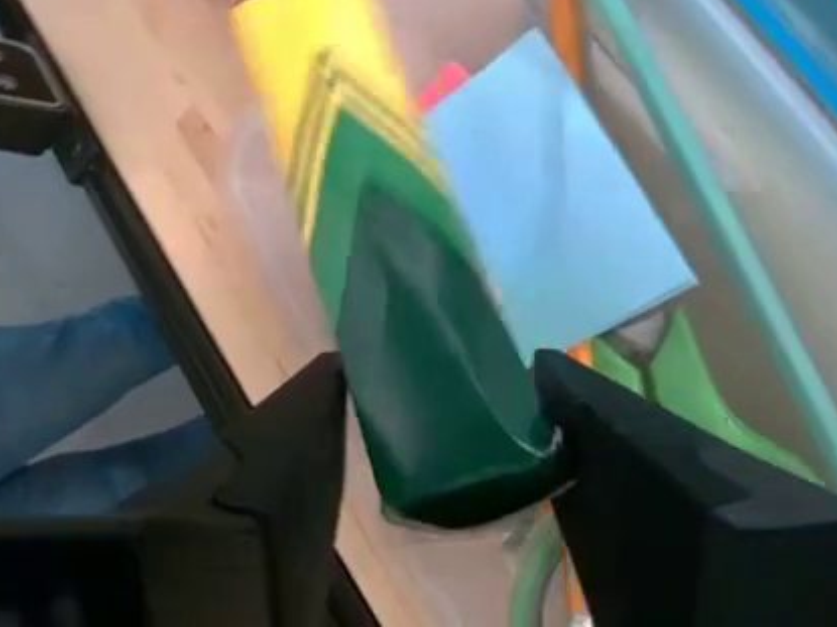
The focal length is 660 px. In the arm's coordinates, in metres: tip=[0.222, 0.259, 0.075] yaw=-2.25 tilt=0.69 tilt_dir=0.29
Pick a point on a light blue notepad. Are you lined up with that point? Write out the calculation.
Light blue notepad: pixel (575, 204)
Going straight down, the gripper lands at: (448, 379)
Gap right in the image ≈ 0.002 m
Gap up in the image ≈ 0.034 m
Image right, in the arm's axes = (cos(yaw), sin(yaw)) = (cos(-2.25), sin(-2.25)) = (-0.628, -0.778)
Image up, in the arm's axes = (-sin(yaw), cos(yaw)) = (0.778, -0.628)
Move = gap right × image right + gap up × image up = 0.002 × (-0.628, -0.778) + 0.034 × (0.778, -0.628) = (0.025, -0.023) m
New position = tip + move = (0.222, 0.259) + (0.025, -0.023) = (0.247, 0.236) m
Distance to move = √(0.025² + (-0.023)²) = 0.034 m
Lined up (within 0.02 m)? 0.034 ≥ 0.02, so no
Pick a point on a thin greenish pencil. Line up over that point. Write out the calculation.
Thin greenish pencil: pixel (721, 208)
Going straight down, the gripper lands at: (448, 379)
Gap right in the image ≈ 0.032 m
Gap up in the image ≈ 0.034 m
Image right, in the arm's axes = (cos(yaw), sin(yaw)) = (cos(-2.25), sin(-2.25)) = (-0.628, -0.778)
Image up, in the arm's axes = (-sin(yaw), cos(yaw)) = (0.778, -0.628)
Move = gap right × image right + gap up × image up = 0.032 × (-0.628, -0.778) + 0.034 × (0.778, -0.628) = (0.006, -0.046) m
New position = tip + move = (0.222, 0.259) + (0.006, -0.046) = (0.228, 0.213) m
Distance to move = √(0.006² + (-0.046)²) = 0.046 m
Lined up to begin with (within 0.02 m)? 0.046 ≥ 0.02, so no
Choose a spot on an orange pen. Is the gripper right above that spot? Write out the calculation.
Orange pen: pixel (565, 7)
Going straight down, the gripper lands at: (448, 379)
Gap right in the image ≈ -0.005 m, after correcting for the viewing angle (in raw pixels, the point is right of the landing spot)
Gap up in the image ≈ 0.089 m
Image right, in the arm's axes = (cos(yaw), sin(yaw)) = (cos(-2.25), sin(-2.25)) = (-0.628, -0.778)
Image up, in the arm's axes = (-sin(yaw), cos(yaw)) = (0.778, -0.628)
Move = gap right × image right + gap up × image up = -0.005 × (-0.628, -0.778) + 0.089 × (0.778, -0.628) = (0.072, -0.052) m
New position = tip + move = (0.222, 0.259) + (0.072, -0.052) = (0.294, 0.207) m
Distance to move = √(0.072² + (-0.052)²) = 0.089 m
Lined up (within 0.02 m)? 0.089 ≥ 0.02, so no
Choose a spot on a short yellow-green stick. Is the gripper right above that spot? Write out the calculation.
Short yellow-green stick: pixel (357, 204)
Going straight down, the gripper lands at: (448, 379)
Gap right in the image ≈ -0.001 m
Gap up in the image ≈ 0.027 m
Image right, in the arm's axes = (cos(yaw), sin(yaw)) = (cos(-2.25), sin(-2.25)) = (-0.628, -0.778)
Image up, in the arm's axes = (-sin(yaw), cos(yaw)) = (0.778, -0.628)
Move = gap right × image right + gap up × image up = -0.001 × (-0.628, -0.778) + 0.027 × (0.778, -0.628) = (0.022, -0.016) m
New position = tip + move = (0.222, 0.259) + (0.022, -0.016) = (0.244, 0.243) m
Distance to move = √(0.022² + (-0.016)²) = 0.027 m
Lined up (within 0.02 m)? 0.027 ≥ 0.02, so no
